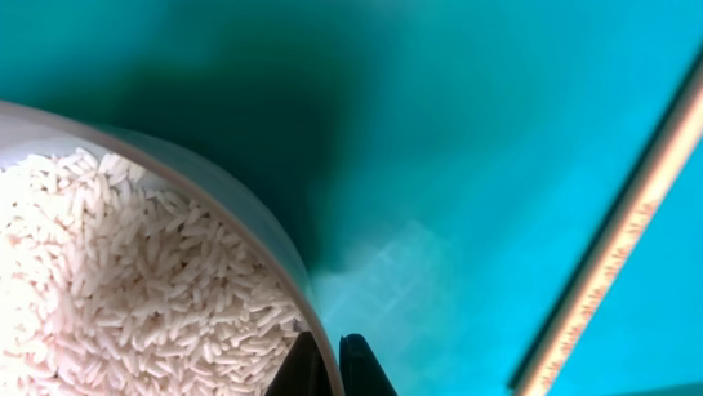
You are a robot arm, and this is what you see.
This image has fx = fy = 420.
The spot at x=516, y=31 has a depth from the camera of 0.10m.
The distance from the camera to the spot at x=554, y=392 comes out to 0.14m.
The spot at x=601, y=357 lies at a distance from the spot at x=566, y=347 of about 0.02m.
